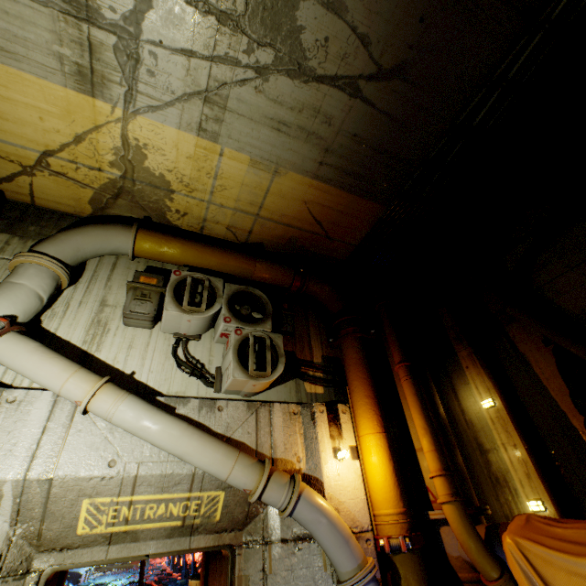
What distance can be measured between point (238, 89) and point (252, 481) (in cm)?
480

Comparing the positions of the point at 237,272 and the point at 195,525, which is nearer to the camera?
the point at 195,525

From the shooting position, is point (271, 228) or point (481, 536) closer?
point (481, 536)

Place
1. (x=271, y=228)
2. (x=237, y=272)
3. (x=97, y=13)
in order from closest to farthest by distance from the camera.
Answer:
(x=97, y=13) → (x=237, y=272) → (x=271, y=228)

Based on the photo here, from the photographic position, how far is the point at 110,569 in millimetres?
25688

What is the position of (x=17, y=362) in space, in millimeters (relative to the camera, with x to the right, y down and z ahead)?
(-2949, 741, 3141)

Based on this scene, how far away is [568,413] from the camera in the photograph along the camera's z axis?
12.8 feet

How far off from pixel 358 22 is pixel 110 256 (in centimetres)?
486

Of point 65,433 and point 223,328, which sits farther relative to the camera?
point 223,328

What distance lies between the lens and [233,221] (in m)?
5.47

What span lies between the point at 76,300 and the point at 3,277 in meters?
0.94

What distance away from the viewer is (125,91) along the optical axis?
3.73m

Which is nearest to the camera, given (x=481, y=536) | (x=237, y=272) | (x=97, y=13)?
(x=97, y=13)

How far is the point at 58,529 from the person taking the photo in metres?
2.99

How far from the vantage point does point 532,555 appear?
2846 mm

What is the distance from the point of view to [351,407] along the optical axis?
5.15 m

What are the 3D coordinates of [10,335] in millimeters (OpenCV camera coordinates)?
(-3105, 468, 3221)

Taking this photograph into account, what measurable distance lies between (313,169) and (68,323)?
430 cm

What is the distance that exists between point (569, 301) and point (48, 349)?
6.71 m

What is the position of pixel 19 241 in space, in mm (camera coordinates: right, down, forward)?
(-4179, -791, 4480)

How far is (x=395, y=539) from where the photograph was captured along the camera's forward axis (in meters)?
3.48

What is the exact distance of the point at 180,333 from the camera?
461cm

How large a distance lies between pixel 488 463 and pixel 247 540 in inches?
151
